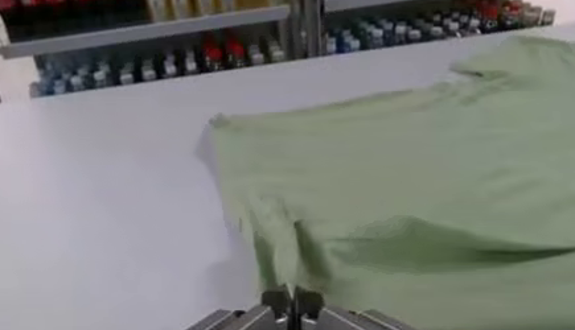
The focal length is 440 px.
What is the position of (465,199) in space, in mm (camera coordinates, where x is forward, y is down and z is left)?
(323, 26, -129)

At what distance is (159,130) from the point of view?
0.487m

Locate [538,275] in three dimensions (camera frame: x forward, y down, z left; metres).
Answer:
(0.264, 0.066, -0.151)

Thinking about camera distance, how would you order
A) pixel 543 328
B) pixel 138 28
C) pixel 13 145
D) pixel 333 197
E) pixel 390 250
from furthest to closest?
pixel 138 28 → pixel 13 145 → pixel 333 197 → pixel 390 250 → pixel 543 328

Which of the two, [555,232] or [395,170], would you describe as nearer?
[555,232]

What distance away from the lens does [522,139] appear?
15.56 inches

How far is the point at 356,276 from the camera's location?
26.6 centimetres

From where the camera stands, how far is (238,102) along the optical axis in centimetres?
54.0

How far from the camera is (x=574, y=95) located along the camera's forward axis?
470 mm

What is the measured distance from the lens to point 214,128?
453 mm

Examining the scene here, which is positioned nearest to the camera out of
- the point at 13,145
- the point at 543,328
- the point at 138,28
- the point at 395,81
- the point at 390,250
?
the point at 543,328

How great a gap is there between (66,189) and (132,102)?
20.2cm

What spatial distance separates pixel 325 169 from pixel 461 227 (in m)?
0.124

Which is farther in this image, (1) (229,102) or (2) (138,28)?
(2) (138,28)

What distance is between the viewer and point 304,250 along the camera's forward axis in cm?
28.2

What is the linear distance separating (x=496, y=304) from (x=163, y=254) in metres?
0.217

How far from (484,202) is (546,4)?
2306 millimetres

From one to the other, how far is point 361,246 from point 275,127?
200 mm

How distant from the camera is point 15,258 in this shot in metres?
0.311

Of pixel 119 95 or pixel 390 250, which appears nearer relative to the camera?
pixel 390 250

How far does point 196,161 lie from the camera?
0.418 m

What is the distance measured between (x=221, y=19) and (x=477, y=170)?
3.753 ft

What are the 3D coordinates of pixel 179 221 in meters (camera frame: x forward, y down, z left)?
(0.338, 0.044, 0.086)
